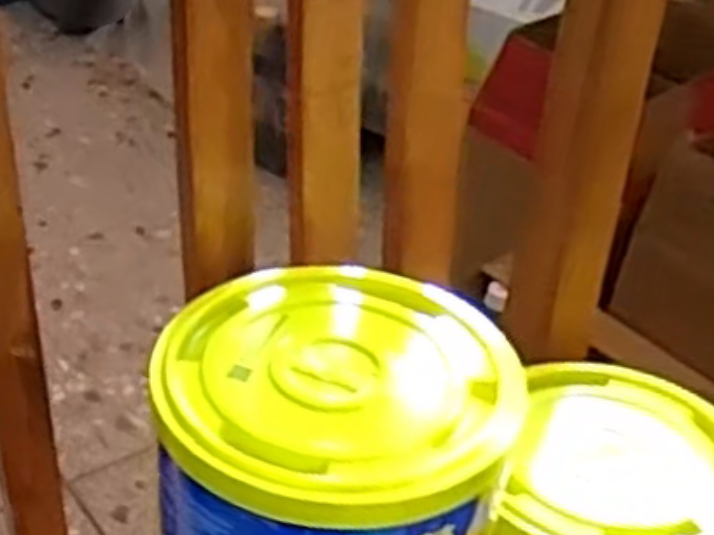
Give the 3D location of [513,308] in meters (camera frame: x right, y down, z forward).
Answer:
(0.077, 0.023, 0.617)

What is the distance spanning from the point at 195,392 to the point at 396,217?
0.162m

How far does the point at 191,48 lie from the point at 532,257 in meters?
0.239

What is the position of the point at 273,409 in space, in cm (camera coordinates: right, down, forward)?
(-3.0, 5.2, 40.2)

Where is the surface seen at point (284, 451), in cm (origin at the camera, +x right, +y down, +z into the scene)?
(-2.5, 6.4, 38.5)

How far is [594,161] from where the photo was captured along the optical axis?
1.916 feet

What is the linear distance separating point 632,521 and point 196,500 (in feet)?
0.741

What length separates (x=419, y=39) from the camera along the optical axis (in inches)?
19.30

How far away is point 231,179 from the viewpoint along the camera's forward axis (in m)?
0.473

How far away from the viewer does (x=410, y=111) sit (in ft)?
1.653

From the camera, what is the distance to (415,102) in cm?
50.2

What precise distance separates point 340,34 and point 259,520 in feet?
0.667

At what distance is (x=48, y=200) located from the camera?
170.7 cm

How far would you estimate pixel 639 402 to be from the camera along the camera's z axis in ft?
1.948

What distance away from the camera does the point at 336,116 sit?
0.488 metres

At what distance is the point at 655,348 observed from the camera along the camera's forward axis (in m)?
1.123
